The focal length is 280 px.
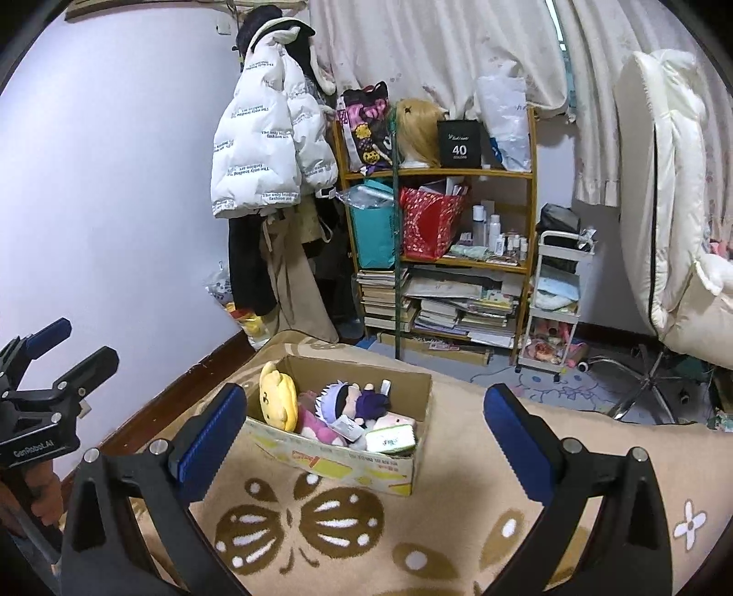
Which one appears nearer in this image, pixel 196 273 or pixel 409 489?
pixel 409 489

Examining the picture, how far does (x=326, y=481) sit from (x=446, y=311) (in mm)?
867

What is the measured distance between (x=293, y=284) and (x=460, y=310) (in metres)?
0.71

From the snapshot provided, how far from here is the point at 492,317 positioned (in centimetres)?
103.1

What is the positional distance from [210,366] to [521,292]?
1.45m

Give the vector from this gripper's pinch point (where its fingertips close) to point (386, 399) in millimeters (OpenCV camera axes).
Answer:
(29, 102, 267)

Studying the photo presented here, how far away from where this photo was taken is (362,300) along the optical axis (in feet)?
3.98

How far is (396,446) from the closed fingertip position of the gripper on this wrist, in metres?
0.19

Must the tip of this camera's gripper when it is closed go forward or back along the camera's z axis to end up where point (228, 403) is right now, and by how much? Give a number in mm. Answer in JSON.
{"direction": "back", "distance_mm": 39}

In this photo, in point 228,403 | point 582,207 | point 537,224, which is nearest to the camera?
point 228,403

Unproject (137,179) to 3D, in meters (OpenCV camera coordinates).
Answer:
(-0.927, -0.508, 0.783)

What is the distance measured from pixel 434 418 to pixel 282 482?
0.865 ft

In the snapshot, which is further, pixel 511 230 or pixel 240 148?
pixel 511 230

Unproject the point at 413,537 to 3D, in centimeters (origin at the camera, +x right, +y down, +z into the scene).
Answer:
(6.1, 29.6, 26.5)

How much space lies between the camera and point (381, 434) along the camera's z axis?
291 millimetres

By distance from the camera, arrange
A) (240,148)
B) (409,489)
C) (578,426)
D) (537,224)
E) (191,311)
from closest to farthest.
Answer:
(409,489) → (578,426) → (240,148) → (537,224) → (191,311)

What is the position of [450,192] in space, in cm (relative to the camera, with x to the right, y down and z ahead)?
(28.3, -37.4, 86.6)

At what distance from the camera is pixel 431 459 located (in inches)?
14.48

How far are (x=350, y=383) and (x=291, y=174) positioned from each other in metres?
0.66

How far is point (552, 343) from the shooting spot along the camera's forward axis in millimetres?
979

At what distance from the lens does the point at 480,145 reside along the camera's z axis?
2.468 ft

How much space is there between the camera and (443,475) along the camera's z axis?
0.34 metres

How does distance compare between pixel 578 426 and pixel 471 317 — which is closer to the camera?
pixel 578 426

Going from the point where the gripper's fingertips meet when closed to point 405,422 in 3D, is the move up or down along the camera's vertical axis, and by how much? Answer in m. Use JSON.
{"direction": "down", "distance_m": 0.130}

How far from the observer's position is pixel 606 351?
37.13 inches

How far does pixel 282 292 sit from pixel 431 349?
68.4 cm

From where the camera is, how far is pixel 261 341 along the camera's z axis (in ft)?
4.17
